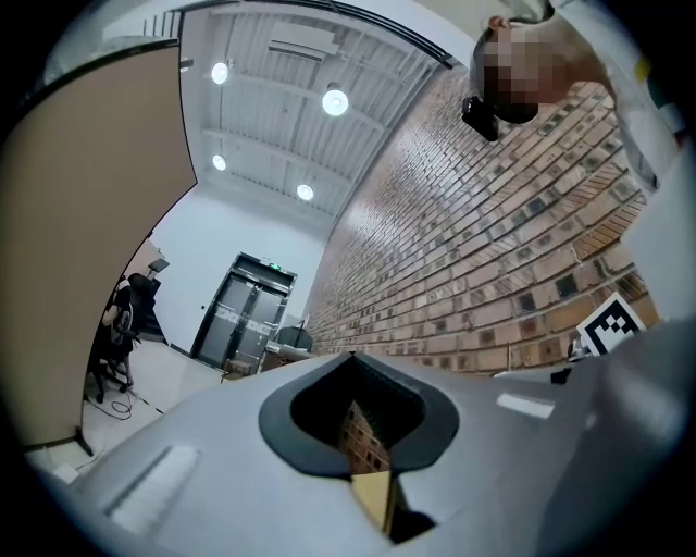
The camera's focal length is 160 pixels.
- Pixel 314,182 closer than pixel 202,276? Answer yes or no.
- No.
- Work out how far pixel 328,187 is from the camera's viewpoint.
- The camera is 5.52 m from pixel 328,187.
- the depth at pixel 246,195?
- 5.47 m from the camera.
- Farther one, pixel 251,326 or pixel 289,304?
- Pixel 289,304 is further away.
- Find the distance between pixel 317,145 and the camera.
- Approximately 4.20 m.
- Distance, pixel 246,195 to pixel 251,326?
- Around 4.99 m.
- What distance is there between pixel 289,304 and pixel 317,145?
- That's roughly 4.94 m.
- From pixel 202,276, how far is pixel 328,187?
- It comes to 5.07 m.
